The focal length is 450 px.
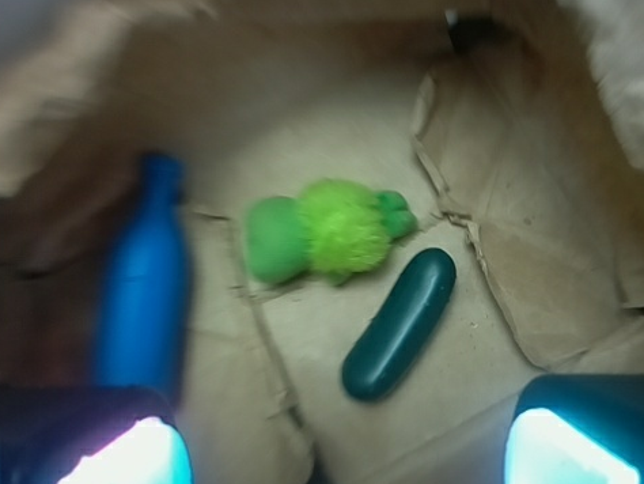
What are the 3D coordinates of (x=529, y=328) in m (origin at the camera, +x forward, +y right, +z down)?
(0.189, 0.090, 0.037)

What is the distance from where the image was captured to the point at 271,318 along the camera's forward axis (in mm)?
208

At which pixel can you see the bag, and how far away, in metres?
[325,131], 0.222 metres

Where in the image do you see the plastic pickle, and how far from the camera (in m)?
(400, 322), 0.186 m

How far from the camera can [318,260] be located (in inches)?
7.38

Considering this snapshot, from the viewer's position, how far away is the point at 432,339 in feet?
0.658

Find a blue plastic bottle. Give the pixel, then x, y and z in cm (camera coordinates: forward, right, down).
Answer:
(143, 288), at (18.6, -7.4, 1.9)

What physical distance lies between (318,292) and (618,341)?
0.433 ft

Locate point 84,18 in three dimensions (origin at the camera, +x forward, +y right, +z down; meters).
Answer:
(0.132, -0.071, -0.067)

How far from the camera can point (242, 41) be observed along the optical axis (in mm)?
193

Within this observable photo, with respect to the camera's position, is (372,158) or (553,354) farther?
(372,158)

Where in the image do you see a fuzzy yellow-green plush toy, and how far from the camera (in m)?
(325, 229), 0.184 m

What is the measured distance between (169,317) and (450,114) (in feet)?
0.513

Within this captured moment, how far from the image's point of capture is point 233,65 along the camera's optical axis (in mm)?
201

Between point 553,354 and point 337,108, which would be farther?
point 337,108

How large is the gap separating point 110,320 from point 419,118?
157mm

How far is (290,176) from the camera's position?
22.0cm

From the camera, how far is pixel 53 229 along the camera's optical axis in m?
0.201

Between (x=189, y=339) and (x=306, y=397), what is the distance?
60mm

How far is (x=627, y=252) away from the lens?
18.4 centimetres
